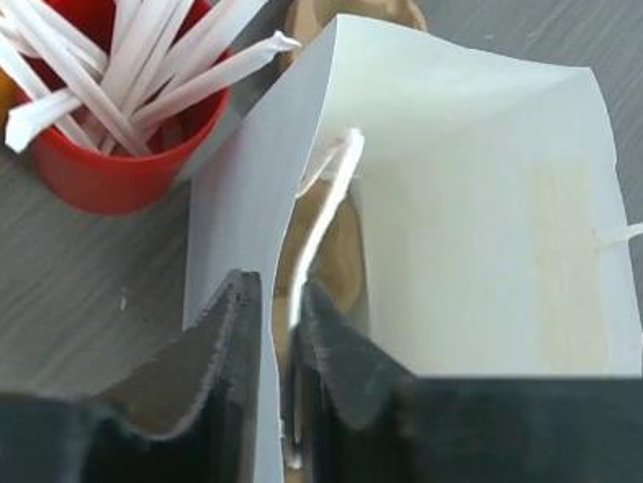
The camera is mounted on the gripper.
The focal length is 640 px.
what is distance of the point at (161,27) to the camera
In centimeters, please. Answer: 32.7 centimeters
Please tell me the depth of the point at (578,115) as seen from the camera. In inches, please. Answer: 10.5 inches
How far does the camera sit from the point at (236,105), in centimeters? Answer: 48.5 centimeters
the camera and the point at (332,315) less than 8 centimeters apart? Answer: no
